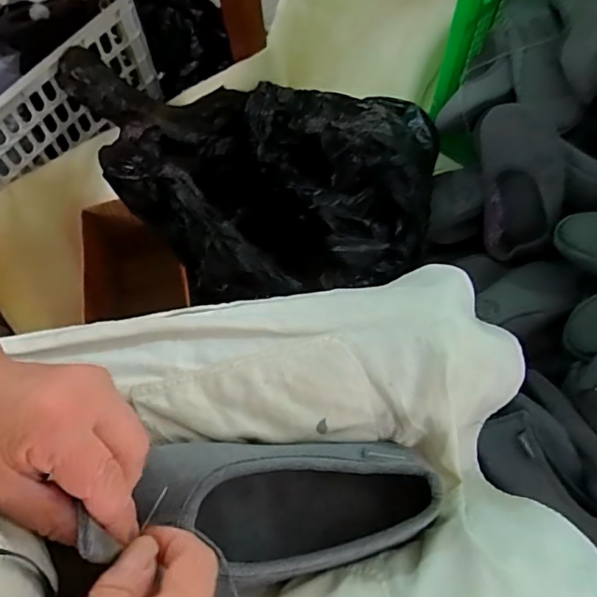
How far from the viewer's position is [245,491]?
13.10 inches

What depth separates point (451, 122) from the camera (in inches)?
29.66

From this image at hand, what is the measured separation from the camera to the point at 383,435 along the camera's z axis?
35.9 centimetres

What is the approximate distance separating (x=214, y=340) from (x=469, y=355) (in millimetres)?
177

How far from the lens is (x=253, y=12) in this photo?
0.762 m

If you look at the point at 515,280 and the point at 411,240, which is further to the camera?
the point at 515,280

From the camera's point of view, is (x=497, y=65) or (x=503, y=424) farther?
(x=497, y=65)

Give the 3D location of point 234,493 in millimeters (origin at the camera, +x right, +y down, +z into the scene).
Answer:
(-41, 124, 331)

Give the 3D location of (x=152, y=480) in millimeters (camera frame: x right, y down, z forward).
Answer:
(-83, 104, 295)

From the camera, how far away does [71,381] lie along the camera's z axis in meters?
0.257

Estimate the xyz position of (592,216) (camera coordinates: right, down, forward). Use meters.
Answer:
(0.386, -0.108, 0.683)

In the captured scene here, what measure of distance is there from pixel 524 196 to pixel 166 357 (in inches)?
22.27

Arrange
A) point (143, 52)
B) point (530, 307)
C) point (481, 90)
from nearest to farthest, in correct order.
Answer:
point (530, 307) → point (481, 90) → point (143, 52)

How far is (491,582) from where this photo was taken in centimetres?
28.6

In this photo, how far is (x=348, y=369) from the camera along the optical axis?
340 millimetres

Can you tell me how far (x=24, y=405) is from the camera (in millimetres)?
235

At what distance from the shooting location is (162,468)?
0.990 ft

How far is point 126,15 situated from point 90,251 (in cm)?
38.0

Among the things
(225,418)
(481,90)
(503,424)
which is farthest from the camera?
(481,90)

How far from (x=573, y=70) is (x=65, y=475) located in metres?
0.751

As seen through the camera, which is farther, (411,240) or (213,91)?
(213,91)

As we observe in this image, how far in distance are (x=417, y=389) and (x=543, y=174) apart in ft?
1.552

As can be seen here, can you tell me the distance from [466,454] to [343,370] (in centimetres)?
17.3
